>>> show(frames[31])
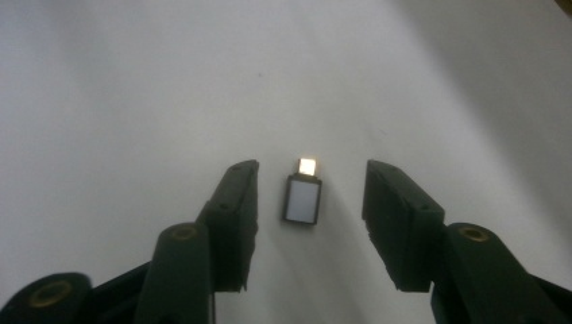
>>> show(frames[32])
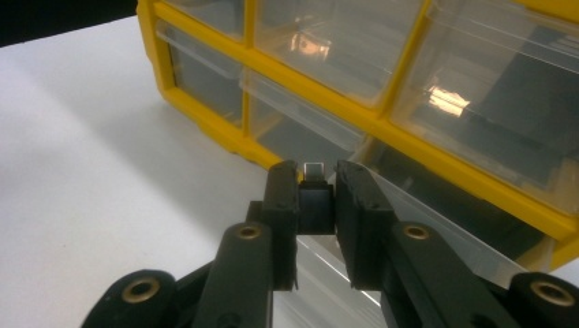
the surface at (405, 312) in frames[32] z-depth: 6.2 cm
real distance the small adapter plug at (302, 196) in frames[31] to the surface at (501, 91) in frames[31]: 11.7 cm
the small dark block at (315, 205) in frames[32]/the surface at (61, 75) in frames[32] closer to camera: the small dark block at (315, 205) in frames[32]
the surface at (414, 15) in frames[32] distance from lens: 15.6 cm
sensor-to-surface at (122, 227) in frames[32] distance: 25.1 cm
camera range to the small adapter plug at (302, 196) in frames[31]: 12.1 cm
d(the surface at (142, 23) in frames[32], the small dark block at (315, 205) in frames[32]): 30.8 cm
